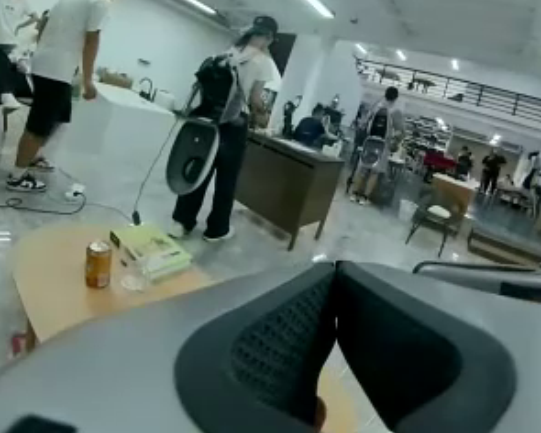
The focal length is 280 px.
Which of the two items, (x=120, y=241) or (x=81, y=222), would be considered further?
(x=81, y=222)

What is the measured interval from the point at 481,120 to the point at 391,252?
11.906 feet

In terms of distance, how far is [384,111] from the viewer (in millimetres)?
3463

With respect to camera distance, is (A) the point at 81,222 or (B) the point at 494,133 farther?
(B) the point at 494,133

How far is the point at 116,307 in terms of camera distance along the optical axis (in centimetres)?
72.6

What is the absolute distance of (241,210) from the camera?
2.728 meters

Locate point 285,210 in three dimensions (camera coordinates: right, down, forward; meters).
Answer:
(0.114, -0.048, 2.259)

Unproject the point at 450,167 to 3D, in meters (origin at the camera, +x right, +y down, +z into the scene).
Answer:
(3.366, -0.756, 4.504)

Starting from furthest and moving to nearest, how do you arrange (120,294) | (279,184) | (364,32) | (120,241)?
(364,32)
(279,184)
(120,241)
(120,294)

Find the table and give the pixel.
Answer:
[61,279]

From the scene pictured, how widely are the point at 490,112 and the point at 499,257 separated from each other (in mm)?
2835

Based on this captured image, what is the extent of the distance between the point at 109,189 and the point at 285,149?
1509 millimetres

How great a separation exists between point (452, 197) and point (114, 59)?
21.357ft

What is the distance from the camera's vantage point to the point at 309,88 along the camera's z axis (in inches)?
171.70

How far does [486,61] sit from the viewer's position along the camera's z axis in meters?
2.771

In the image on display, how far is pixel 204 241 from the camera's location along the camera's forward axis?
208.5 centimetres

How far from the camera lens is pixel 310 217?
231.6 centimetres

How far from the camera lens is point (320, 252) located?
240.8 cm
